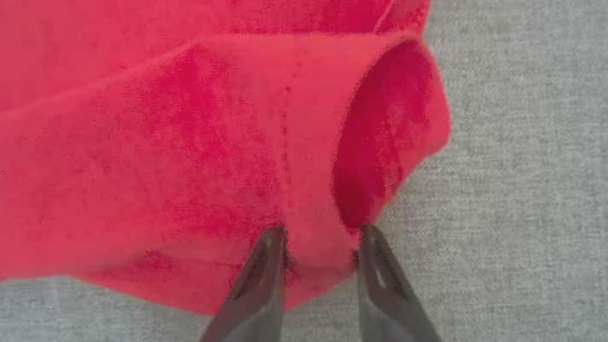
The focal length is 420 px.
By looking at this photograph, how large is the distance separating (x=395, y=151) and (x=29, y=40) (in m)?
0.104

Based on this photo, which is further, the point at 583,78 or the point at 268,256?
the point at 583,78

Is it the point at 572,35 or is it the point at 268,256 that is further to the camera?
the point at 572,35

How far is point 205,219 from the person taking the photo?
107 millimetres

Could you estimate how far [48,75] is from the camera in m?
0.121

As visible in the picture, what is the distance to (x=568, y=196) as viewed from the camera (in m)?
0.108

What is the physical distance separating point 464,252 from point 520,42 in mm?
61

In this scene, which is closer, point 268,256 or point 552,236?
point 268,256

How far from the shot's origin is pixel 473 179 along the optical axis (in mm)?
110

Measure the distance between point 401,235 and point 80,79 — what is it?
0.319 ft

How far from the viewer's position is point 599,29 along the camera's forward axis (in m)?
0.115

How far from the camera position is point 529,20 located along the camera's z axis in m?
0.117

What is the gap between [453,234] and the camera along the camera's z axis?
108mm

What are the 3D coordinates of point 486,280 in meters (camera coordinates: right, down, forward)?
(0.049, 0.029, 0.106)

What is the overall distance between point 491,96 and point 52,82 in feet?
0.395

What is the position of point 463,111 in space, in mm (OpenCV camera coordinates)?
(44, -17, 114)

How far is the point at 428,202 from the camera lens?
0.110 meters
